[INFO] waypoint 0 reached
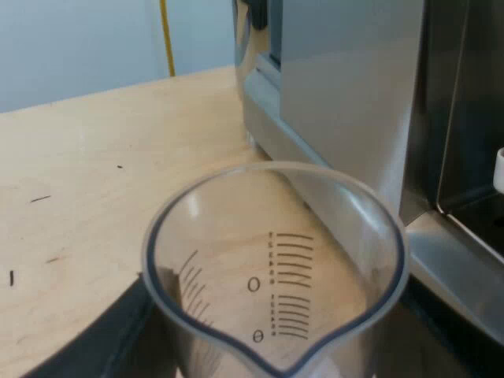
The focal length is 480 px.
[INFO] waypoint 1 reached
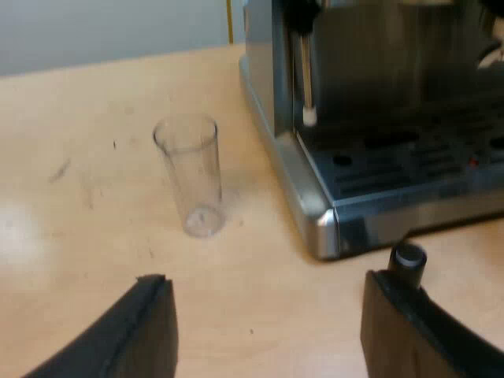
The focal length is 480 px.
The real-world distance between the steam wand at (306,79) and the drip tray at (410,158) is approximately 119 mm.
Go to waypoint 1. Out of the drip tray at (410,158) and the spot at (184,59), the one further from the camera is the spot at (184,59).
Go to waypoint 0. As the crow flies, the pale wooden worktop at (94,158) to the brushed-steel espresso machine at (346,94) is 212 mm.
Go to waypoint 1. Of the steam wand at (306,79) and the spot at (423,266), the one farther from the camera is the steam wand at (306,79).
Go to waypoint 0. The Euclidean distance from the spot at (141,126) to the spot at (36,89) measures 473 mm.
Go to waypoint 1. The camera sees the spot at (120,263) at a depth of 435 mm.
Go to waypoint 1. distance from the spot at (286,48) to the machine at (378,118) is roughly 125 mm
